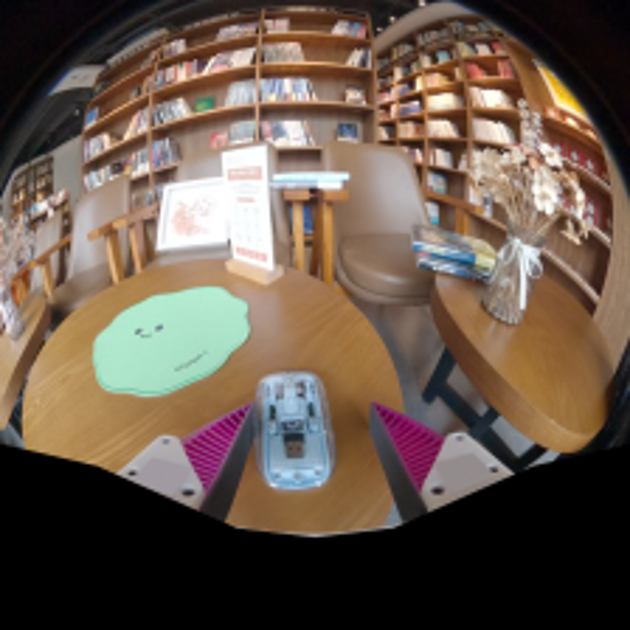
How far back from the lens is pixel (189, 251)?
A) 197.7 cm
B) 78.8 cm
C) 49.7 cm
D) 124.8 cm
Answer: B) 78.8 cm
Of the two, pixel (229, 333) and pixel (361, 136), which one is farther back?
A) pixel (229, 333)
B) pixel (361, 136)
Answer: B) pixel (361, 136)
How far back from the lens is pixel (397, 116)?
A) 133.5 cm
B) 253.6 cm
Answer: B) 253.6 cm
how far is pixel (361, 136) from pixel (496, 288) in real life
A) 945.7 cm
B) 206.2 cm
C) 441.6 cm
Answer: B) 206.2 cm
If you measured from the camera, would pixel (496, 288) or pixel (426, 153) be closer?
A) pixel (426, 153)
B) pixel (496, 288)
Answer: B) pixel (496, 288)
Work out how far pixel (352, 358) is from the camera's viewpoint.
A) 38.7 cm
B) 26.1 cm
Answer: B) 26.1 cm
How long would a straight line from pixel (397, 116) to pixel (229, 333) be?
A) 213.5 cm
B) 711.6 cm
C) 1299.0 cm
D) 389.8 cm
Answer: D) 389.8 cm
